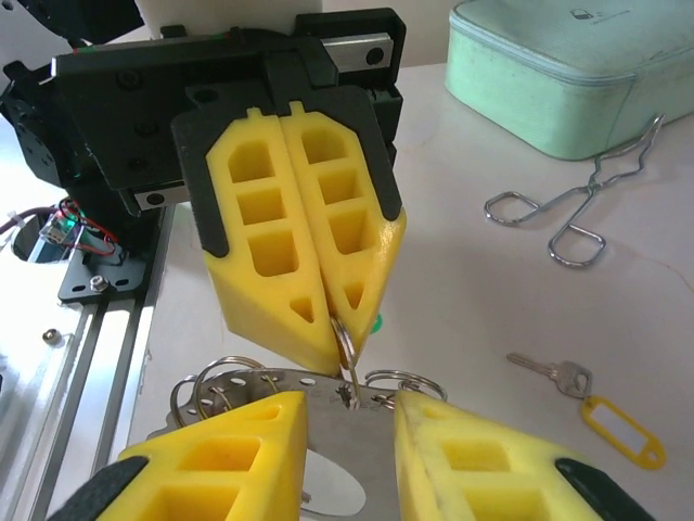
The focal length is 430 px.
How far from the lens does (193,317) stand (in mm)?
329

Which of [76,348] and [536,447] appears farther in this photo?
[76,348]

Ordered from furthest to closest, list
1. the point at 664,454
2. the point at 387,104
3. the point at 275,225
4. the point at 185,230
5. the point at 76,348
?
1. the point at 185,230
2. the point at 76,348
3. the point at 664,454
4. the point at 387,104
5. the point at 275,225

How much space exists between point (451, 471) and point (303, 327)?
0.046 metres

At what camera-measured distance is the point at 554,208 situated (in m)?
0.388

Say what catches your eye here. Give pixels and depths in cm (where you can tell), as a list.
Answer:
- keyring (354, 382)
- keys (591, 396): 26.6 cm

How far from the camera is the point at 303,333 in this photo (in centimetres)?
9.7

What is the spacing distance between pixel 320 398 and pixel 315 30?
0.114 meters

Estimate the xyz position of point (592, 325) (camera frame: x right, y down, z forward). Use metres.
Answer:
(0.178, 0.046, 0.304)

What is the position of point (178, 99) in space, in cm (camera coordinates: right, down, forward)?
(-4.7, -4.6, 12.0)

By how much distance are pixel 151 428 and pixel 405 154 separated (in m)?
0.346

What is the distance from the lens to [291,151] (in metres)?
0.109

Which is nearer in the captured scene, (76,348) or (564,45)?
(76,348)

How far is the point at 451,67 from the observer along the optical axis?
51.4 centimetres

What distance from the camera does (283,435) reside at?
71 millimetres

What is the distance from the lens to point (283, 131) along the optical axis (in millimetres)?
110

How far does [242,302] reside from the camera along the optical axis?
0.098 m

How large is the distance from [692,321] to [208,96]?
35.0 centimetres
